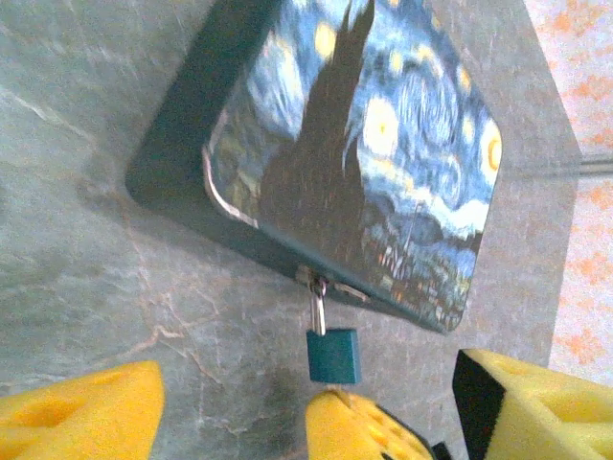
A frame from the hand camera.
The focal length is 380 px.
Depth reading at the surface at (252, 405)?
The surface at (252, 405) sits about 20.7 cm away.
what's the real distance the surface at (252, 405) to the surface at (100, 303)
Close to 10.2 cm.
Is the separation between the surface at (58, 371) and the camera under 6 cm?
No
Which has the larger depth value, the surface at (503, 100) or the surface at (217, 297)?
Probably the surface at (503, 100).
